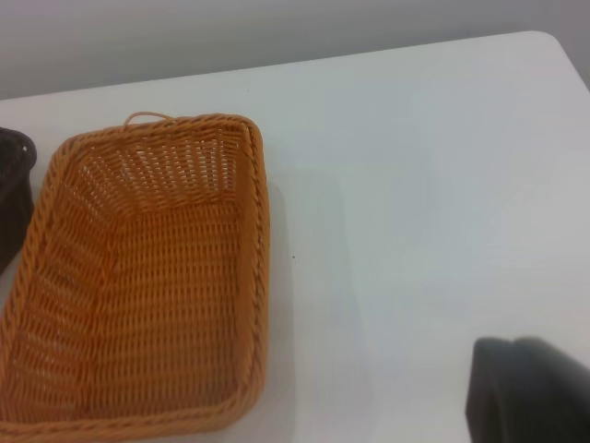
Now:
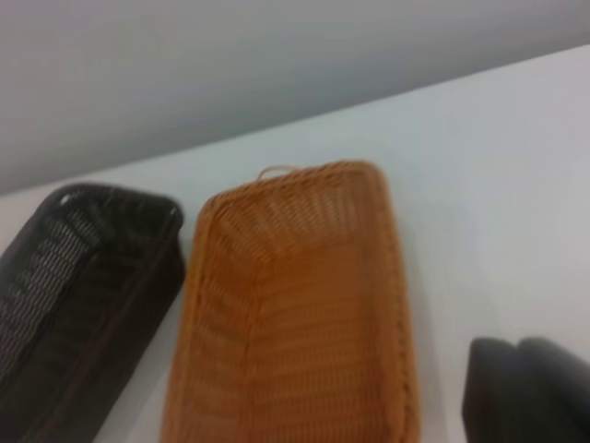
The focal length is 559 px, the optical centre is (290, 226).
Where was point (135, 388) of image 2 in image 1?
out of view
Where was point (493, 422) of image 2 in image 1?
on the gripper
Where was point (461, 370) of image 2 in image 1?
[315, 331]
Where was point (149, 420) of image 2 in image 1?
out of view
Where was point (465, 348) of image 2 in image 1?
[321, 310]
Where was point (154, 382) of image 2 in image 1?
out of view
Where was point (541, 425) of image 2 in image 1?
on the gripper
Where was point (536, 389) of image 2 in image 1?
on the gripper
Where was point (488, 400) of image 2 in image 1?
on the gripper
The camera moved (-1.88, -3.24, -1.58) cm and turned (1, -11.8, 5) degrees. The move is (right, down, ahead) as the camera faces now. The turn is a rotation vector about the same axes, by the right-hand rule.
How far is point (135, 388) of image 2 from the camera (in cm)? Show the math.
Same point in image 1: out of view, so can't triangulate
Depth by eye ≈ 60.1 cm
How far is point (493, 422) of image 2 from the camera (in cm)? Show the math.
Same point in image 1: it moves with the camera, so can't triangulate
Depth by eye ≈ 10.7 cm
